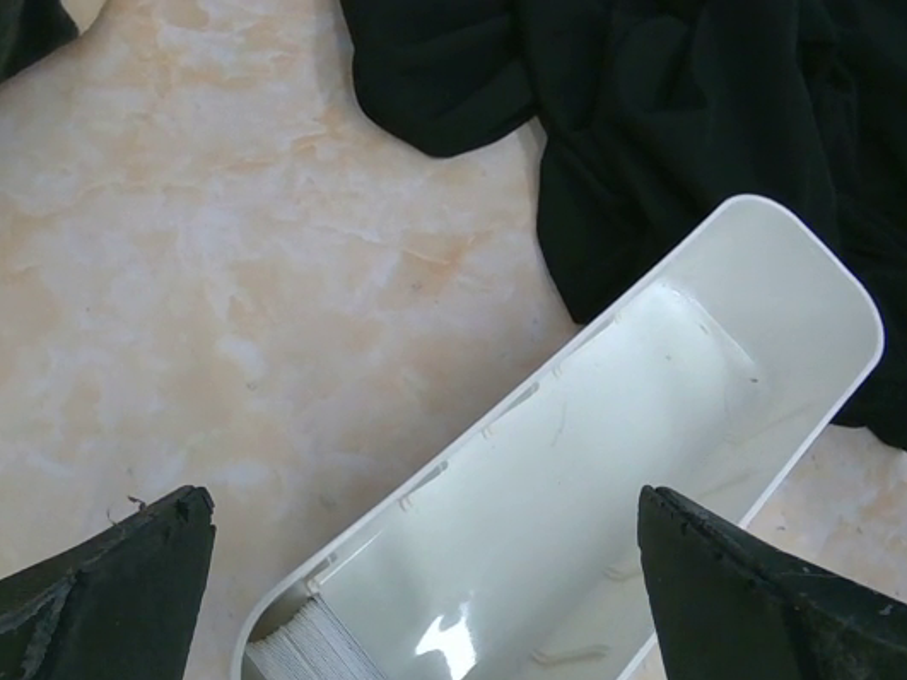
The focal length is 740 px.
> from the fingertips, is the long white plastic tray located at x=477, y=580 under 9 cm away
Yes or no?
no
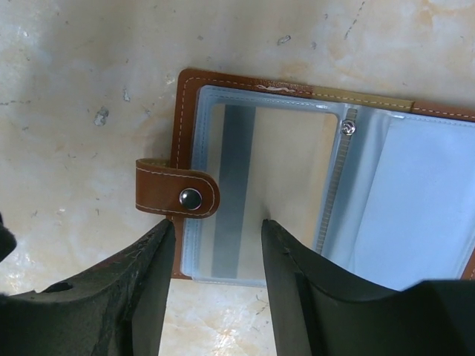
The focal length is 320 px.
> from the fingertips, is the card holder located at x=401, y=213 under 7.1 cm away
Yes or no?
no
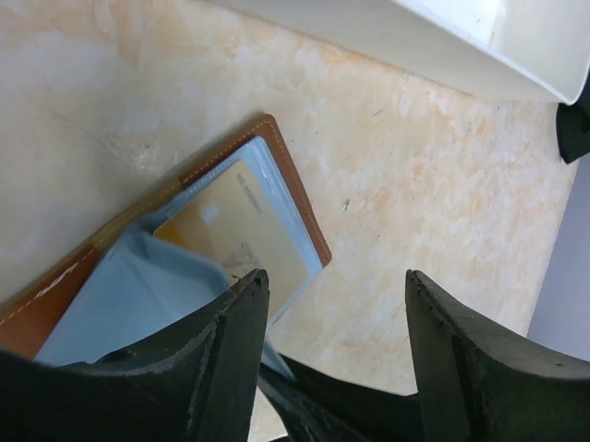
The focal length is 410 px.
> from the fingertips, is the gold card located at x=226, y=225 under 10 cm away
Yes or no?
yes
